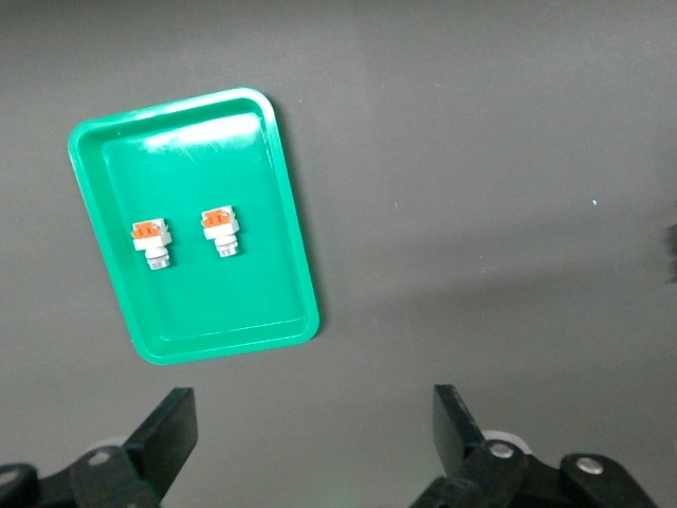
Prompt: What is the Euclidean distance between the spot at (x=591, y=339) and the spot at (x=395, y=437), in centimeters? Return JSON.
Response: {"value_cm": 31.4}

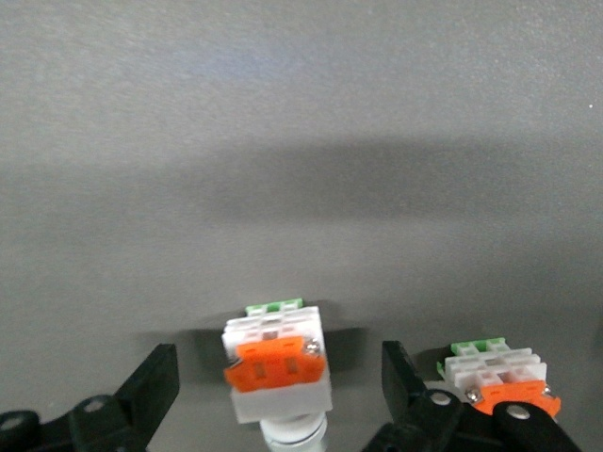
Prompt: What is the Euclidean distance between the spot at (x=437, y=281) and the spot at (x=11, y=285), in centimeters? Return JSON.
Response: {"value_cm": 17.8}

